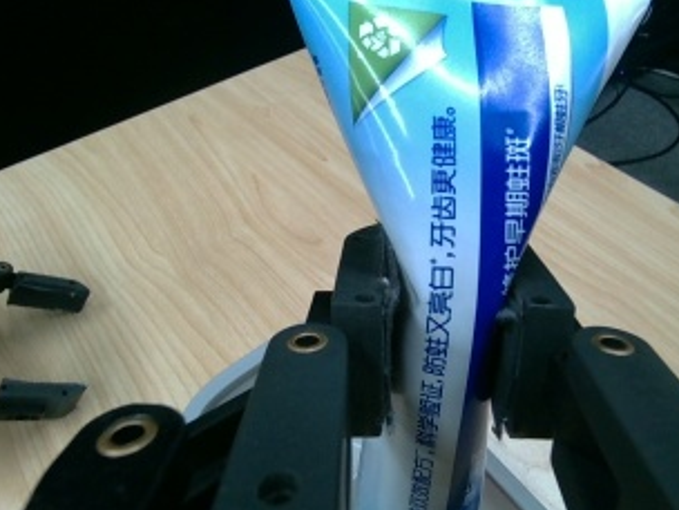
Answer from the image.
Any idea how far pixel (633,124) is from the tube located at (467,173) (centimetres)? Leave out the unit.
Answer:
164.9
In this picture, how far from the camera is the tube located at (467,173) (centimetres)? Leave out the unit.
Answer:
7.2
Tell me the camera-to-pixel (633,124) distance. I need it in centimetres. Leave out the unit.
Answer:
140.4
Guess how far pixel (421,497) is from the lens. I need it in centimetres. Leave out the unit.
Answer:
9.0
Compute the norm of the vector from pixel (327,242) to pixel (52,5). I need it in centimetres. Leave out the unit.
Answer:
49.4
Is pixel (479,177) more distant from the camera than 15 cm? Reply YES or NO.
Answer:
NO.
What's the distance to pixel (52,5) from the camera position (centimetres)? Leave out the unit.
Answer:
59.9
